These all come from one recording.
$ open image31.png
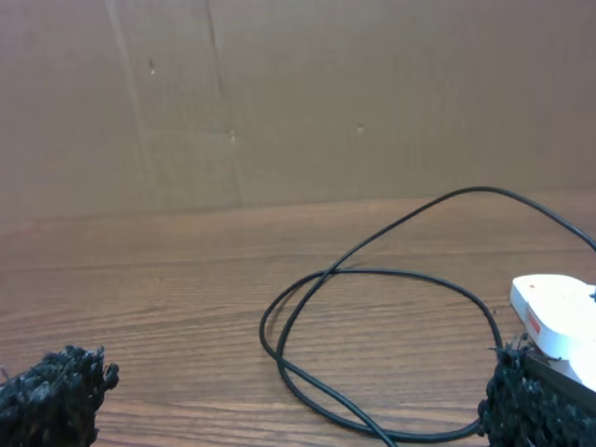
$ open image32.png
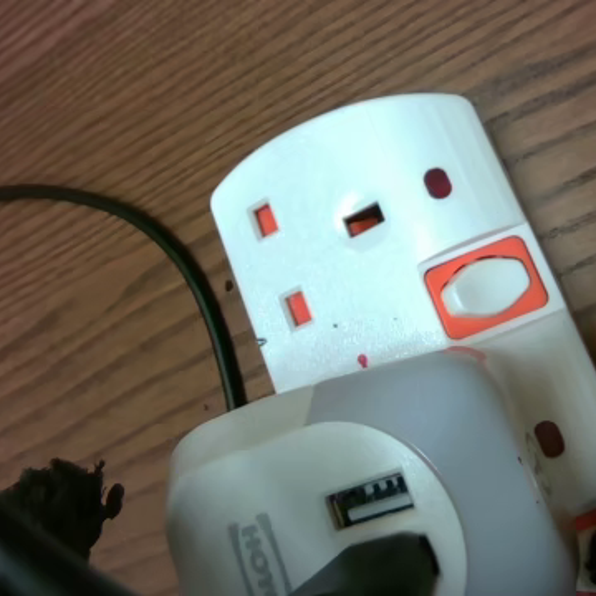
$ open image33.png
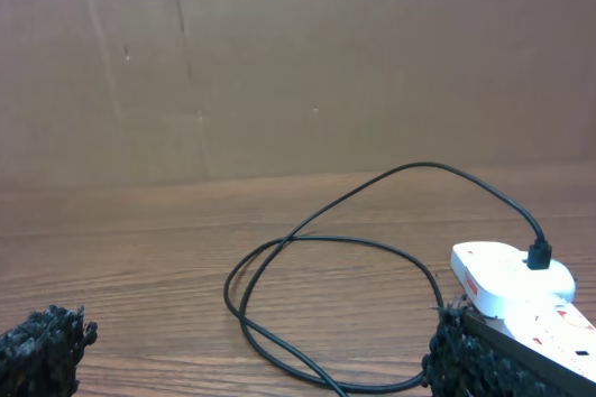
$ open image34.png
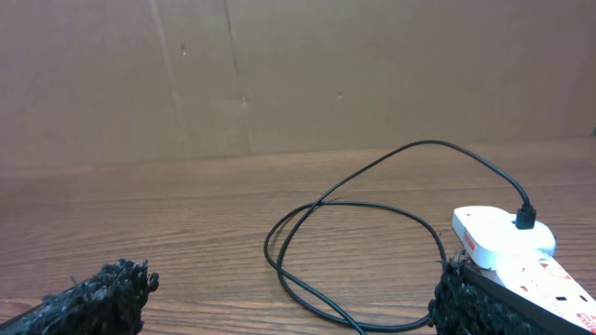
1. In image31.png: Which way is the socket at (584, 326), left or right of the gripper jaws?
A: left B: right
B
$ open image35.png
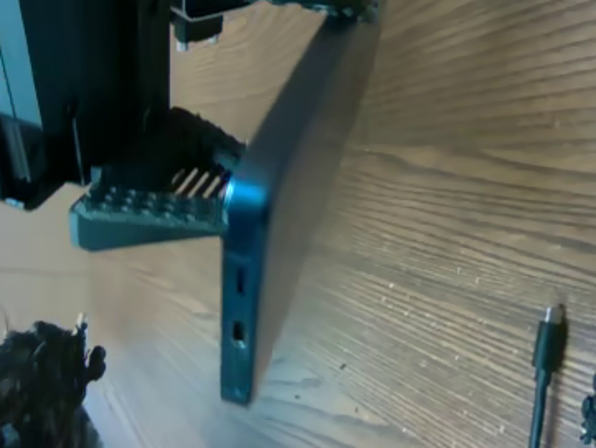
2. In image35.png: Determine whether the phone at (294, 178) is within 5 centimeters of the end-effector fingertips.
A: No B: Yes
B
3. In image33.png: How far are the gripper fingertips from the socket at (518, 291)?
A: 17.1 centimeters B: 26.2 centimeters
B
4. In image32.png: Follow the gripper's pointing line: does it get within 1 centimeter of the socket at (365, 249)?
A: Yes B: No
B
